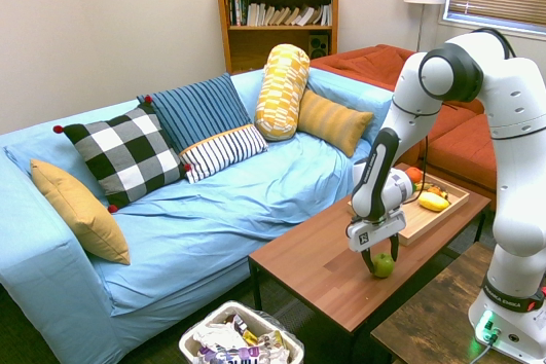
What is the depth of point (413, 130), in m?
0.916
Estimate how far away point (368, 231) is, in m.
1.189
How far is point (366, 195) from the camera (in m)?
1.012
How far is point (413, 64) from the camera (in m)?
0.857
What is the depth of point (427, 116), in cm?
90.2
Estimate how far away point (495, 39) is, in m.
0.782
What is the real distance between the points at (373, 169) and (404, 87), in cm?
19.9
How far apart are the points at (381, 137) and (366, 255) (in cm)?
40.8
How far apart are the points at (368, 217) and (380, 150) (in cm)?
17.9
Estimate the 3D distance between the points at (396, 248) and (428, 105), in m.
0.516
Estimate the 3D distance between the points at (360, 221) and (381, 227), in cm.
7.4
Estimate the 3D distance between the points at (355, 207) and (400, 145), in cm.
20.9
